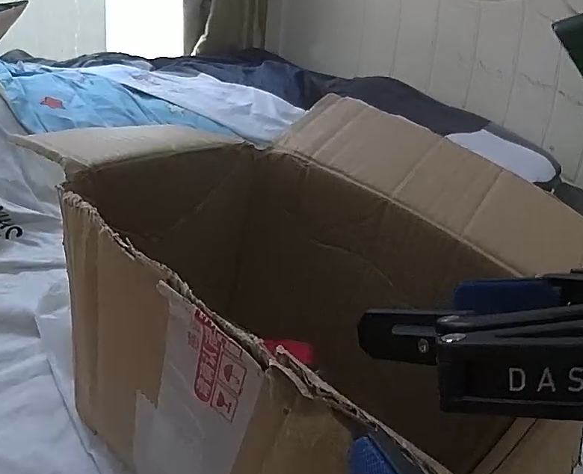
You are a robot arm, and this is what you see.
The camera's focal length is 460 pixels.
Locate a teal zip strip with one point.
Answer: teal zip strip not visible
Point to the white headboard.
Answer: (439, 15)
